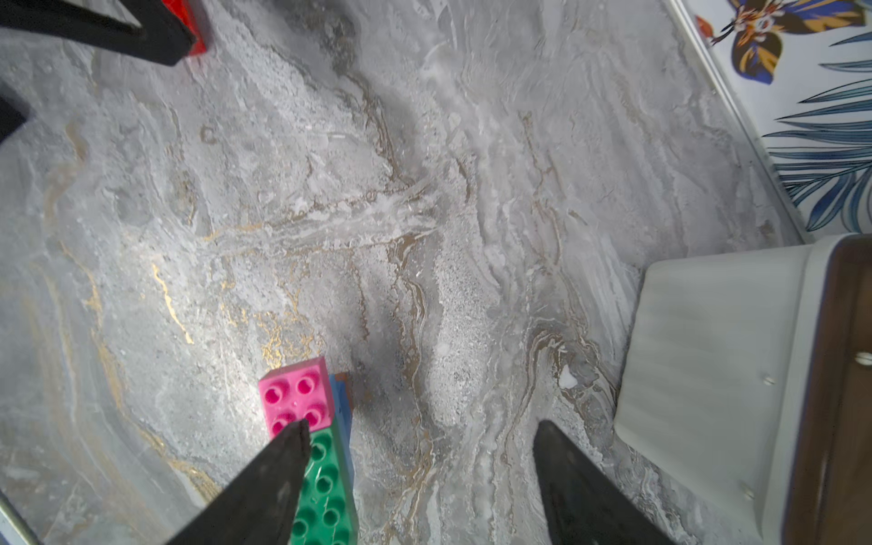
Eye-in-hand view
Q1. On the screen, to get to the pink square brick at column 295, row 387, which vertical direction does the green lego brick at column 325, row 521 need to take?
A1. up

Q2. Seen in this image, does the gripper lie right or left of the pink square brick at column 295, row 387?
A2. right

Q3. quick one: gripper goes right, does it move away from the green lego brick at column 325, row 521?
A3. yes

